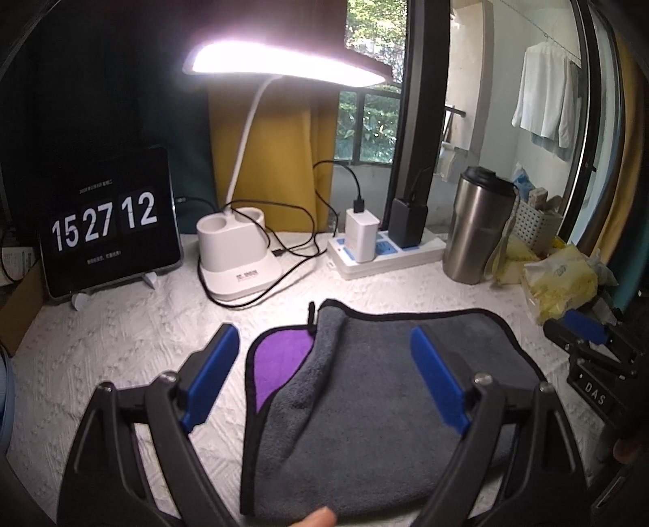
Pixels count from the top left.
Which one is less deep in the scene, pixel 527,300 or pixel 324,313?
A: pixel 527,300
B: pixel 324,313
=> B
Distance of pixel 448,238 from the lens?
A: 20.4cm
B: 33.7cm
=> B
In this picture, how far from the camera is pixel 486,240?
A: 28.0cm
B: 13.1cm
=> A
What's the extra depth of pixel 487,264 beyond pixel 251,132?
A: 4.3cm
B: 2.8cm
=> A
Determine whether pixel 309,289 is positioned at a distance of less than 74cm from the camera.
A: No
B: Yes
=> B
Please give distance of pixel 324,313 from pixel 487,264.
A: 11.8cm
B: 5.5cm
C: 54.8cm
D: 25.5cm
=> D
